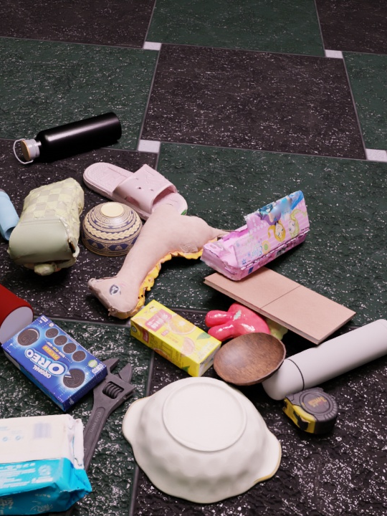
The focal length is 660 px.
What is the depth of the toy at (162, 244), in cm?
111.2
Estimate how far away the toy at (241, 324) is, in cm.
102.3
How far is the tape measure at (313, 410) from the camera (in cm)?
91.6
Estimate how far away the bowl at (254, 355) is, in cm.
93.8
